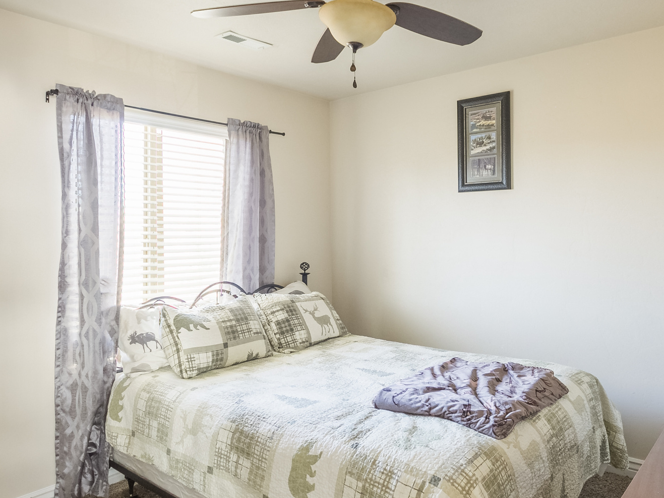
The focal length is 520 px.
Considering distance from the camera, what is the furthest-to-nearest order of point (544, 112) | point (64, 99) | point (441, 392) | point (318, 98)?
point (318, 98), point (544, 112), point (64, 99), point (441, 392)

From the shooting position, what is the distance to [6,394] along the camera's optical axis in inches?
108

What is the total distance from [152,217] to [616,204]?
2.89m

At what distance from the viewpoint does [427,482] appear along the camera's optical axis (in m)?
1.69

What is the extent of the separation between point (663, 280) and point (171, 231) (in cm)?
303

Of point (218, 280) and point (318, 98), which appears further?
point (318, 98)

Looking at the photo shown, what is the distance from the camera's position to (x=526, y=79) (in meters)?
3.41

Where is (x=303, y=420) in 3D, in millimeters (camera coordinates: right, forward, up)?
(-118, 2150, -708)

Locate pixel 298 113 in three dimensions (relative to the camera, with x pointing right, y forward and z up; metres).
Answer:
(-0.28, 4.30, 1.13)

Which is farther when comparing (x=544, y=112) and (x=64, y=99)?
(x=544, y=112)

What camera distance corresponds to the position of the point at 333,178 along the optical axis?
4.58 meters

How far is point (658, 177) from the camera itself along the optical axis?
295cm

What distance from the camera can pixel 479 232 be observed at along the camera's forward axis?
3.68m

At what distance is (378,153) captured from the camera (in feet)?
13.9

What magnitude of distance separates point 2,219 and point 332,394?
1.92 meters

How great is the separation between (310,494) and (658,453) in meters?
1.18

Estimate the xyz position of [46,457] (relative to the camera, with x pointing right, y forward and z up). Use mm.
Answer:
(-1578, 2888, -1149)

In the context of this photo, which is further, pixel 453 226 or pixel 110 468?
pixel 453 226

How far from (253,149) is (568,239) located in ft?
7.45

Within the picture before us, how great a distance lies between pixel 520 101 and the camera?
3.45 meters

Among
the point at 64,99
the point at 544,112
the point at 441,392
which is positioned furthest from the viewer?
the point at 544,112

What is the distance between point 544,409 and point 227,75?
299 cm

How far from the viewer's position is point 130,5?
2.60 metres
